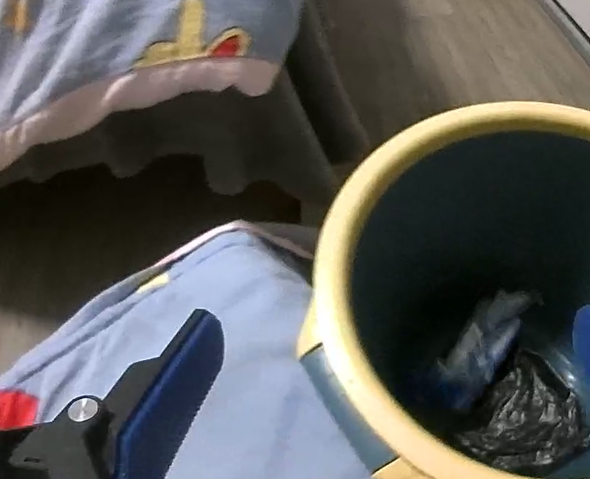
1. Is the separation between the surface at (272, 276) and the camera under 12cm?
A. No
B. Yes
A.
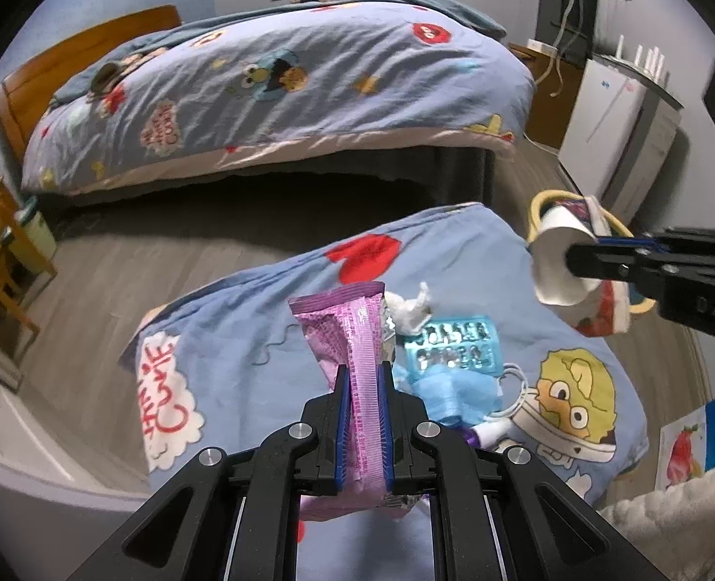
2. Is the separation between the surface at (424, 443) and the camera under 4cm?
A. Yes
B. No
B.
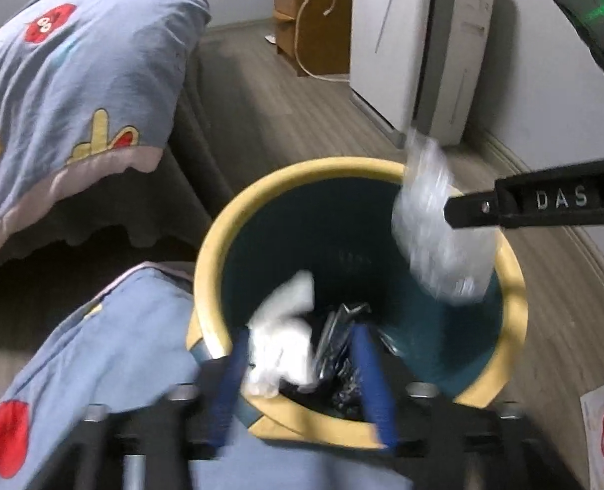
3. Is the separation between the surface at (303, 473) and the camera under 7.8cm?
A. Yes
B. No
B.
